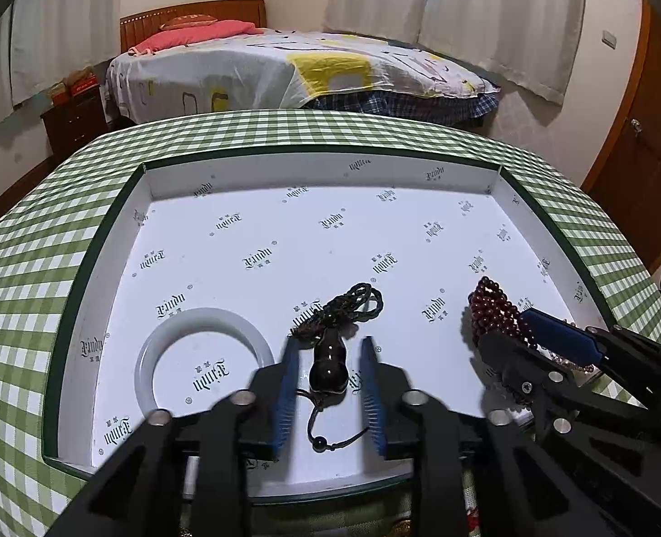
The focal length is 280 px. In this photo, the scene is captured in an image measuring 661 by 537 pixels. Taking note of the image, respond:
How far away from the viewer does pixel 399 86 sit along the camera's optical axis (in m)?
0.596

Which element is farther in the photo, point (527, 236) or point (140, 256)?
point (527, 236)

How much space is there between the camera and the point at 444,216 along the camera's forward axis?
0.696 feet

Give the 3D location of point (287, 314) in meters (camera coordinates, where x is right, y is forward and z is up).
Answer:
(-0.022, 0.141, -0.024)

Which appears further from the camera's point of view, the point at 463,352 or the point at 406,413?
the point at 463,352

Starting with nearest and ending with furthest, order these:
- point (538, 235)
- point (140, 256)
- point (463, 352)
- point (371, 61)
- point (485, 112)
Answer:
point (463, 352) < point (140, 256) < point (538, 235) < point (371, 61) < point (485, 112)

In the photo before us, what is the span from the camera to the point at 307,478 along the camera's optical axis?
9.0 centimetres

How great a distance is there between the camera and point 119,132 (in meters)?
0.343

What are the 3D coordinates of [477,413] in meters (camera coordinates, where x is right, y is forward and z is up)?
(0.074, 0.112, -0.072)

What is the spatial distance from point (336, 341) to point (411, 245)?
0.096m

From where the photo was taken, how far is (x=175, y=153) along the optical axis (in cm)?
27.9

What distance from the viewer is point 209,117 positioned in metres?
0.370

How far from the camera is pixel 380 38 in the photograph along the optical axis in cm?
133.6

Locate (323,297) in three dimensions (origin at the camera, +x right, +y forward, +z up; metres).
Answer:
(-0.004, 0.150, -0.015)

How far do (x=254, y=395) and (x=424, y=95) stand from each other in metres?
0.890

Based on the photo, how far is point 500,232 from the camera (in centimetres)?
21.1

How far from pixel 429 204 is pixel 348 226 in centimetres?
8.0

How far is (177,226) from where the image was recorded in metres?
0.175

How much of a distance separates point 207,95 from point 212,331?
2.161 ft

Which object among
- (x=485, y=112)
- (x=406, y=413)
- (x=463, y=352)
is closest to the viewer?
(x=406, y=413)

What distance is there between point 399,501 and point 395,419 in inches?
2.27

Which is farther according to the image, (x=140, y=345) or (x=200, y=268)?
(x=200, y=268)

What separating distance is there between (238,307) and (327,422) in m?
0.073
